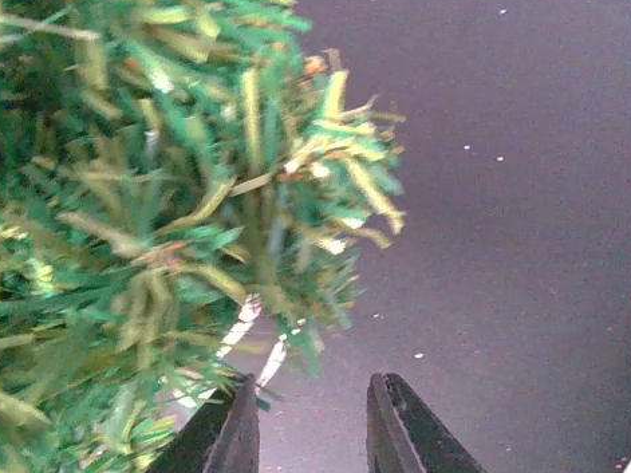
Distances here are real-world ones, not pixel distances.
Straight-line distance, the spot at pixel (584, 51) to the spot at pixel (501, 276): 15.8 cm.
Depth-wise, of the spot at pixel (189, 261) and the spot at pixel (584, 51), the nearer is the spot at pixel (189, 261).
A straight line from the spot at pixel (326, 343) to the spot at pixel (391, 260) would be 6.1 cm long.
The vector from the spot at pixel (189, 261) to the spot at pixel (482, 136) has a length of 27.6 cm.
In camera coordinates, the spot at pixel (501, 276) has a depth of 30.5 cm.
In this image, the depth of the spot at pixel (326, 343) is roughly 30.1 cm.
